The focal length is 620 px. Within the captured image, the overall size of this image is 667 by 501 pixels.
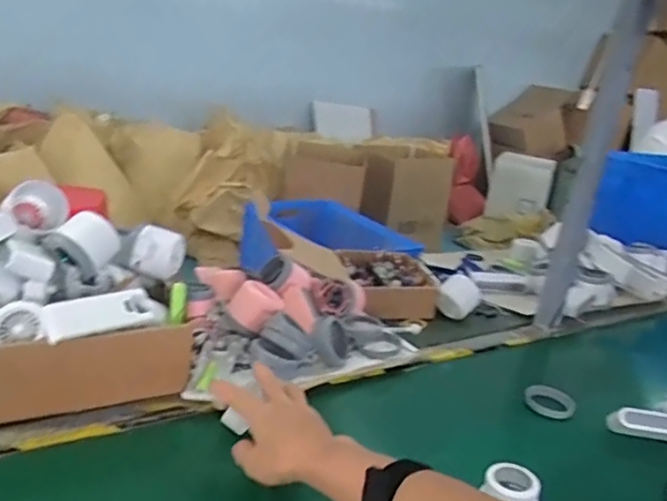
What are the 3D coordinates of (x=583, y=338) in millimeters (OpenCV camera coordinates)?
(418, 146, 1020)

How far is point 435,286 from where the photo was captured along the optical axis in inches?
37.18

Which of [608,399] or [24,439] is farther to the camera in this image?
[608,399]

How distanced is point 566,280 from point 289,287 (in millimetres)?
503

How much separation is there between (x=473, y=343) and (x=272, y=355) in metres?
0.338

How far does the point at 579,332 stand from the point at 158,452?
70.9 centimetres

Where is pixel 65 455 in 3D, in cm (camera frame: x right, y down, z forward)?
(-24.4, 18.7, 57.0)

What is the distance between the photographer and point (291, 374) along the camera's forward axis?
0.695 m

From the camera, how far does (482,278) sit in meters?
1.092

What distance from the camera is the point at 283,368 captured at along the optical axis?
0.685 m

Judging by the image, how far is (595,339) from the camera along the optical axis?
3.391ft

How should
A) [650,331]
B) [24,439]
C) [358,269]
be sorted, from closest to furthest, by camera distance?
[24,439]
[358,269]
[650,331]

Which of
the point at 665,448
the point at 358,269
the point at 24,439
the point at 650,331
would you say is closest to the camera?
the point at 24,439

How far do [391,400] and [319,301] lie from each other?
0.556ft

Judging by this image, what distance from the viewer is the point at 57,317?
586 millimetres

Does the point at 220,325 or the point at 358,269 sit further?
the point at 358,269

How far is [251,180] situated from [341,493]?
2510 millimetres

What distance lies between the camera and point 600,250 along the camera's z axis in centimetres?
113.2

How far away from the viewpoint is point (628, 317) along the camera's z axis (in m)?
1.106

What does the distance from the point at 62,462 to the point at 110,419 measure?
0.197 ft

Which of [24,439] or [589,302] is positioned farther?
[589,302]

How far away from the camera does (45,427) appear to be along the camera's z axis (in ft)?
1.921

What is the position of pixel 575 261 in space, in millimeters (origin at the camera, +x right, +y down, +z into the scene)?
(429, 20, 1083)
